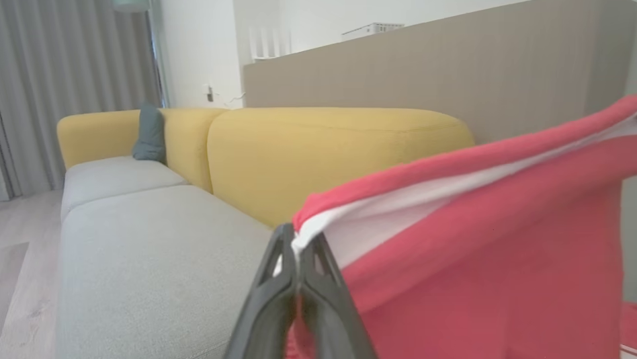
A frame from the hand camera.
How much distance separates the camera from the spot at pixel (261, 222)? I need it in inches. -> 41.2 inches
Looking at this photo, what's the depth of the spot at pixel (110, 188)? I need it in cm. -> 147.0 centimetres
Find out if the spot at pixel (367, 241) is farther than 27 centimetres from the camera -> no
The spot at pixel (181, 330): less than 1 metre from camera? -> yes
